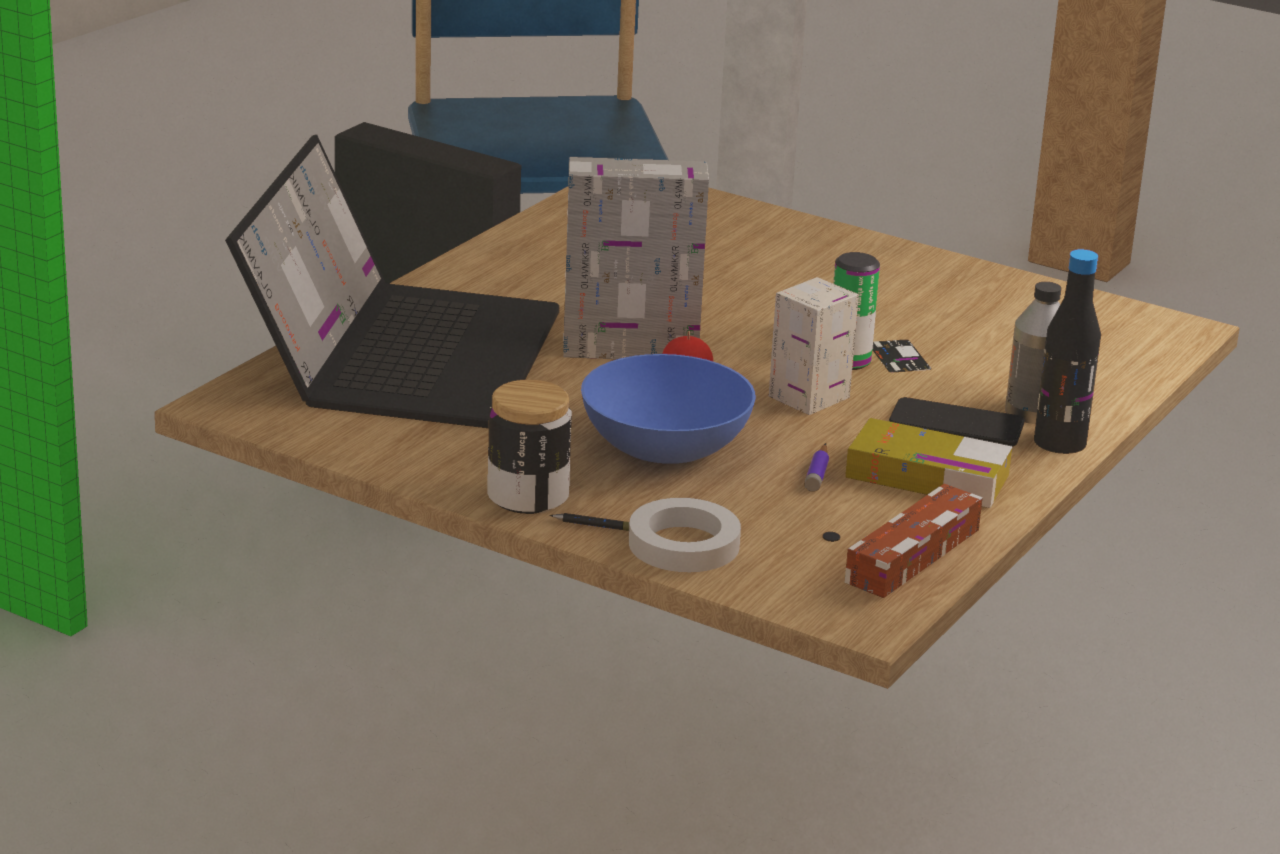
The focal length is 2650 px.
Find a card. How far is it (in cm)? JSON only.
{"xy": [899, 356], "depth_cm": 320.0}
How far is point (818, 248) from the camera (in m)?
3.491
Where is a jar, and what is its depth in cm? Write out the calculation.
Location: (529, 446)
Edges: (527, 513), (531, 380)
Span in pixels = √((531 − 527)² + (513 − 380)²) = 133 px
Real span ≈ 14.1 cm
Depth = focal length × real span ÷ span in pixels = 2650 × 14.1 ÷ 133 = 280.9 cm
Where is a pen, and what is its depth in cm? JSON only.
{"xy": [593, 521], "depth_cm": 278.7}
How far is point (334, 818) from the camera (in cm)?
367.6
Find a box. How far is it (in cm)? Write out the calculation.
Location: (913, 540)
Edges: (897, 515), (930, 564)
Span in pixels = √((930 − 897)² + (564 − 515)²) = 59 px
Real span ≈ 6.1 cm
Depth = focal length × real span ÷ span in pixels = 2650 × 6.1 ÷ 59 = 274.0 cm
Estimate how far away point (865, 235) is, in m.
3.538
